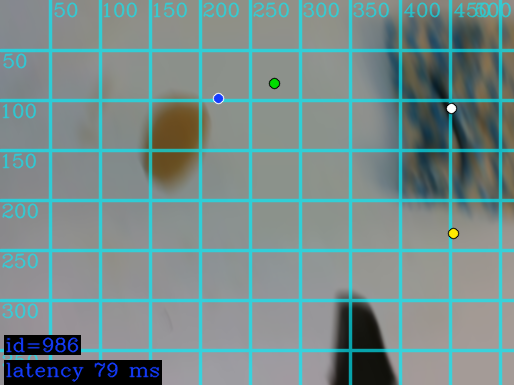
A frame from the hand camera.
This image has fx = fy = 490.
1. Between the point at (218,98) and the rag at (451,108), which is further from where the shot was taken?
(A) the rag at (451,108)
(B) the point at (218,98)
B
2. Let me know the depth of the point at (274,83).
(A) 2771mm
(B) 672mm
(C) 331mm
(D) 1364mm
C
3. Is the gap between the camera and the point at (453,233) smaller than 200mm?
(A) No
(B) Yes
A
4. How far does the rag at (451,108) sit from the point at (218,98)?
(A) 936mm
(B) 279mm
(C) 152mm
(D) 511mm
C
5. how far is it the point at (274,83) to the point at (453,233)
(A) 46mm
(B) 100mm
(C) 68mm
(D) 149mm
D
